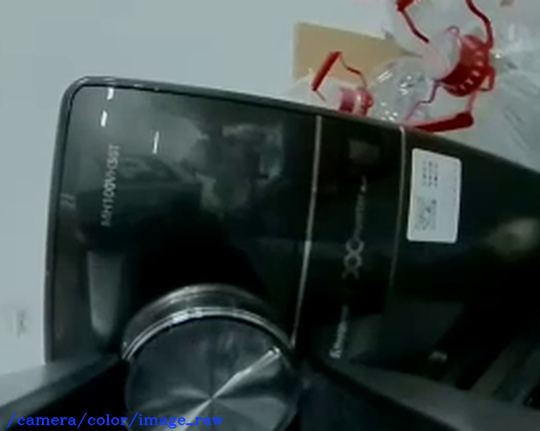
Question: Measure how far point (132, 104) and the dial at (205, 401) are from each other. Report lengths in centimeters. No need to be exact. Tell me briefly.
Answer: It comes to 11 cm.

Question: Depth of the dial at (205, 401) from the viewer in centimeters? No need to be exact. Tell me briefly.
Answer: It's 9 cm away.

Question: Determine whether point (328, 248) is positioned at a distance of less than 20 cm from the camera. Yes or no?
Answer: Yes.

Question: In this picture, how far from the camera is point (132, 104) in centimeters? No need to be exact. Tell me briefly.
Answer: The depth is 10 cm.

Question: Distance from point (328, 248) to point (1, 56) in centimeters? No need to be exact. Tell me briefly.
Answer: Straight line: 100 cm.

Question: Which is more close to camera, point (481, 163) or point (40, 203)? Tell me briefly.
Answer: Point (481, 163) is closer to the camera.

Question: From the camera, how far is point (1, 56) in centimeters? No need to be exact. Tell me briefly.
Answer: That's 59 cm.

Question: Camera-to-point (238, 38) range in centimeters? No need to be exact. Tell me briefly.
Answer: Looks like 83 cm.

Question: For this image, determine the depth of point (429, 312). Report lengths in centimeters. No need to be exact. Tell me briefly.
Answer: 14 cm.

